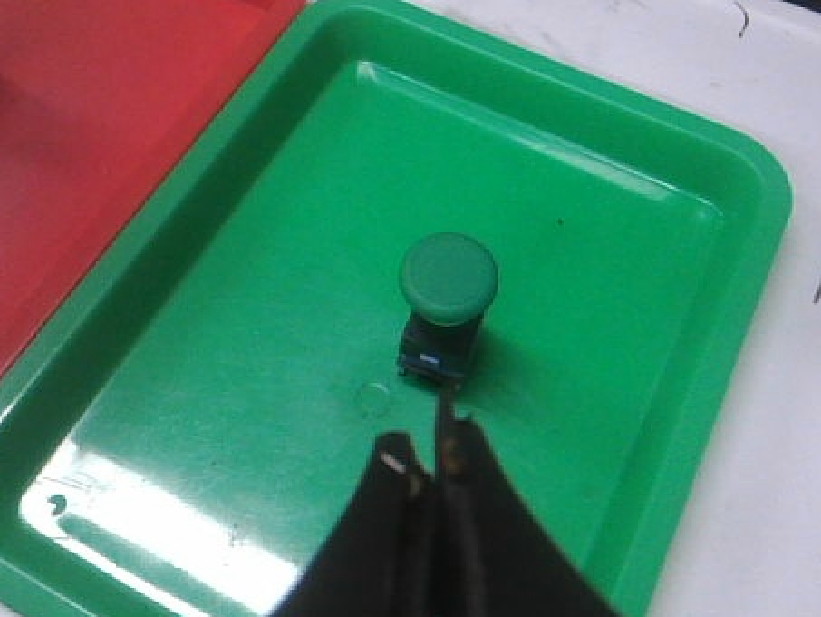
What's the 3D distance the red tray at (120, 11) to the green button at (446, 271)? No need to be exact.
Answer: approximately 275mm
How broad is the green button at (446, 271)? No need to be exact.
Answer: approximately 36mm
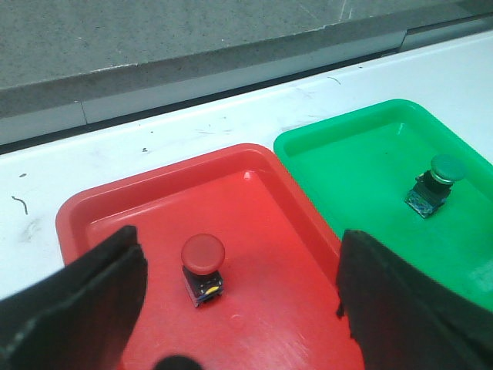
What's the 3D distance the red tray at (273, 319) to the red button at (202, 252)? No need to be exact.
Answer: approximately 106mm
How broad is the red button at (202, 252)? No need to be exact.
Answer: approximately 36mm
